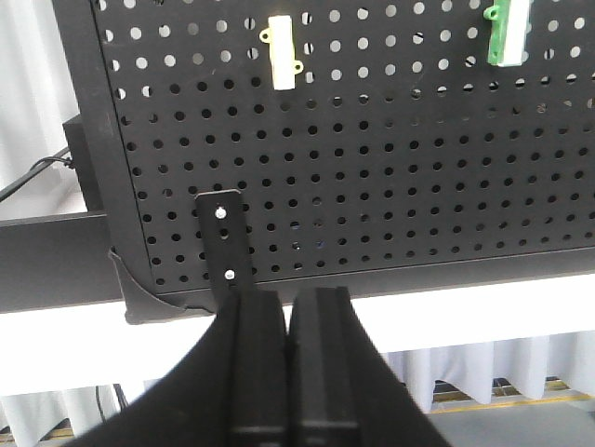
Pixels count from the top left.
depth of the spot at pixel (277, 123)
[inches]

11.1

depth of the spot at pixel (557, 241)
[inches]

12.8

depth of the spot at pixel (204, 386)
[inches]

2.9

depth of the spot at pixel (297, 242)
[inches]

12.3

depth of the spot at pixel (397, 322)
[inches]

12.7

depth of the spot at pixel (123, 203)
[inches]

11.6

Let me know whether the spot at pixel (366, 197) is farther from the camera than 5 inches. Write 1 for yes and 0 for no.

1

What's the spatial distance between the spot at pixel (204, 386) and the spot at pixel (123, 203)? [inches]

9.5

